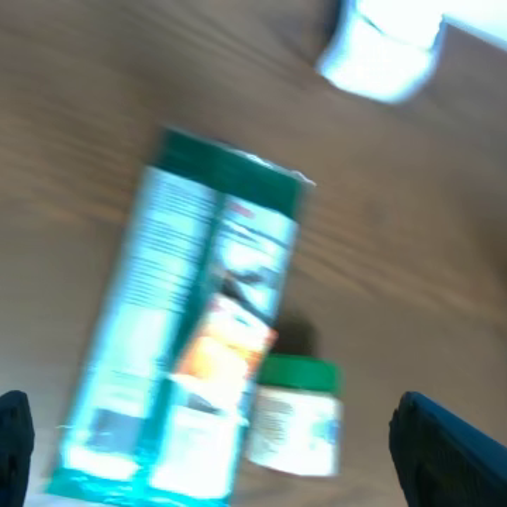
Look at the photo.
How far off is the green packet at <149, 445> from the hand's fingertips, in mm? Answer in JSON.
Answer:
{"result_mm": 276}
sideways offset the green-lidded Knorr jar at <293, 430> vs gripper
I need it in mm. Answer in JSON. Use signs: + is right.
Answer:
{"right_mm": 58}
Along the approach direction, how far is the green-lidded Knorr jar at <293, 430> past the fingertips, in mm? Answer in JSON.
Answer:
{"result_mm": 171}
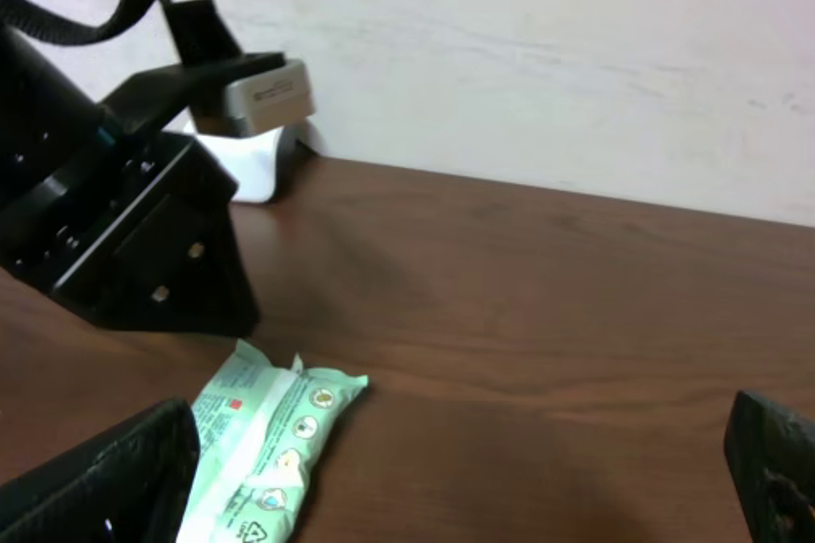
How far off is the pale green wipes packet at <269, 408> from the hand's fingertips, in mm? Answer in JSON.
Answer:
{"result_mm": 197}
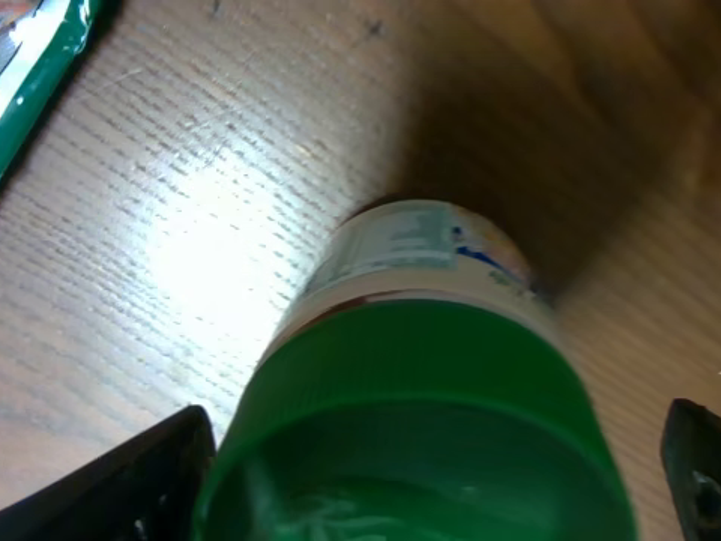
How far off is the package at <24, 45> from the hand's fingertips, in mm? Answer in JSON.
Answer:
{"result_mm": 127}
